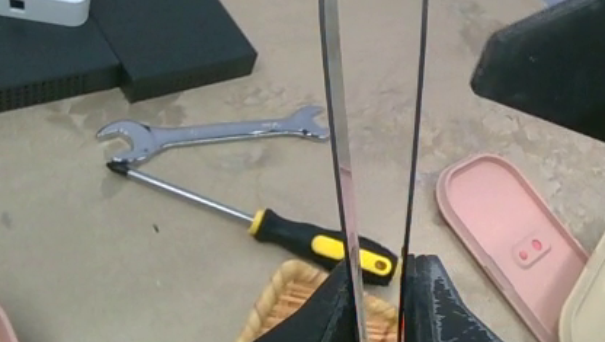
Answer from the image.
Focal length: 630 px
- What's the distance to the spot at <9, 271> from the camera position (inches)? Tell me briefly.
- The distance between the lens and the spot at <9, 271> is 14.9 inches.
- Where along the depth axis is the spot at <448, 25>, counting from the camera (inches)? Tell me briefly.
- The spot at <448, 25> is at a depth of 25.5 inches.
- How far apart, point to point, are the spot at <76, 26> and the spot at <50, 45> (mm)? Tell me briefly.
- The distance of the spot at <76, 26> from the spot at <50, 45> is about 26 millimeters.
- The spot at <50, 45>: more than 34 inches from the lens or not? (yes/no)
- no
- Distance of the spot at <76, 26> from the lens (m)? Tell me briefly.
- Seen from the camera, the spot at <76, 26> lies at a depth of 0.462 meters.
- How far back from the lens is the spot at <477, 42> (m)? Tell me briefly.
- In this image, the depth of the spot at <477, 42> is roughly 0.646 meters.
